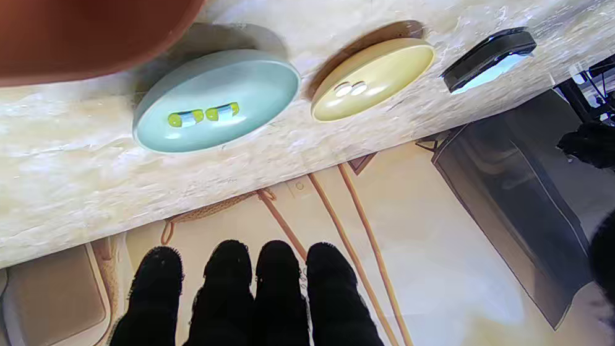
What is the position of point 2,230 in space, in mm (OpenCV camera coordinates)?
(-266, 50, 278)

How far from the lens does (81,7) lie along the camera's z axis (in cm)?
9.2

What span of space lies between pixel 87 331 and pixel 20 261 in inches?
4.63

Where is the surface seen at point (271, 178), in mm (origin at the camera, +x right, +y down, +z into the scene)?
(-58, 9, 532)

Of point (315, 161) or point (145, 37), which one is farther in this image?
point (315, 161)

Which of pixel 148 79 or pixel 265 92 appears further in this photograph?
pixel 265 92

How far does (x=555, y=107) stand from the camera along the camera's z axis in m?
0.92

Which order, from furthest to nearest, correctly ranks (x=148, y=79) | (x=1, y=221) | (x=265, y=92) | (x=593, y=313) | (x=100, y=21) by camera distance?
1. (x=593, y=313)
2. (x=1, y=221)
3. (x=265, y=92)
4. (x=148, y=79)
5. (x=100, y=21)

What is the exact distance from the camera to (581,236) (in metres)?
0.84

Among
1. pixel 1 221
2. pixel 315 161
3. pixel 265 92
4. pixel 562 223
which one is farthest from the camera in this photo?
pixel 562 223

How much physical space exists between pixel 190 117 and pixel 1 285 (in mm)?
366

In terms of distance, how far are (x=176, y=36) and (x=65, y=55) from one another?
30 millimetres

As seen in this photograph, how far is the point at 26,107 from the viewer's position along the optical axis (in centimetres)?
15.2

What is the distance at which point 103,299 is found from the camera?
403 millimetres

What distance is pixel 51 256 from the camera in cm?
40.5

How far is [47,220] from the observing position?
302mm

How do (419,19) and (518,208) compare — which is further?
(518,208)

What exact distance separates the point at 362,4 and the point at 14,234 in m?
0.36

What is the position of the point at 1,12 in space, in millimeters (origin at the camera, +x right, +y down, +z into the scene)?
(-78, -41, 83)

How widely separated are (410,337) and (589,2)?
498mm

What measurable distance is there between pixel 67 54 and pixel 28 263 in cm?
43.3

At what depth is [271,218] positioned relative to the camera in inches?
21.97

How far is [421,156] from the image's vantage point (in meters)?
0.76
